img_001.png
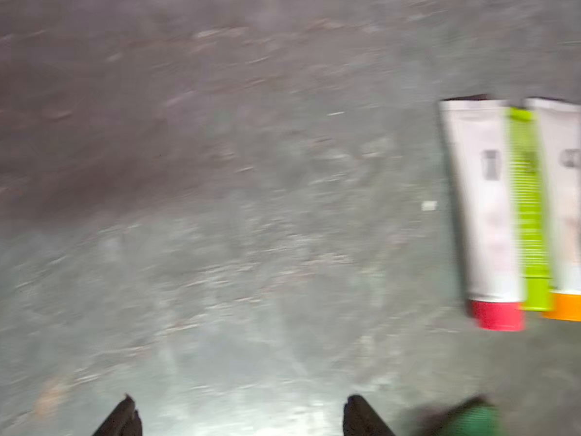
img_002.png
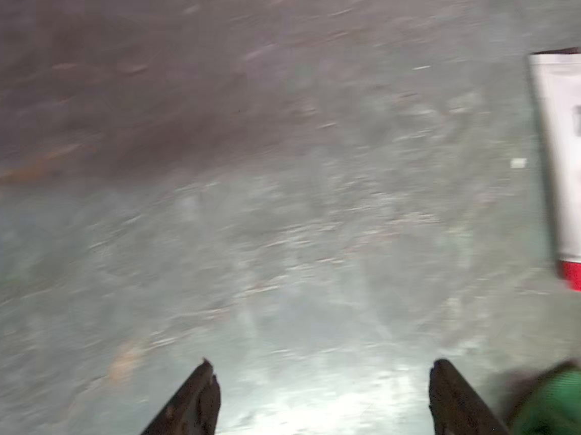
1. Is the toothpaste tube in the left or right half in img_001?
right
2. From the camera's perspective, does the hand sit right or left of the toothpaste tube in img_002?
left
